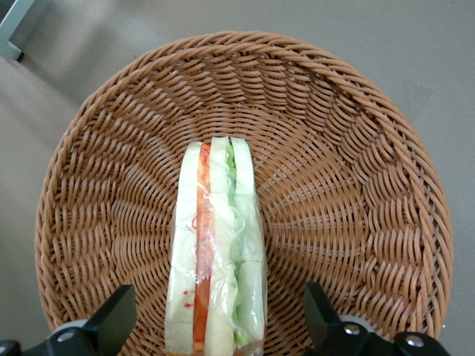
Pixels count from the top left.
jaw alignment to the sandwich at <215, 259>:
Left 0.0 centimetres and up 1.6 centimetres.
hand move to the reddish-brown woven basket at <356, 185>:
Right 10.2 centimetres, up 4.0 centimetres and forward 6.4 centimetres.
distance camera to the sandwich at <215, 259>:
14.7 centimetres.
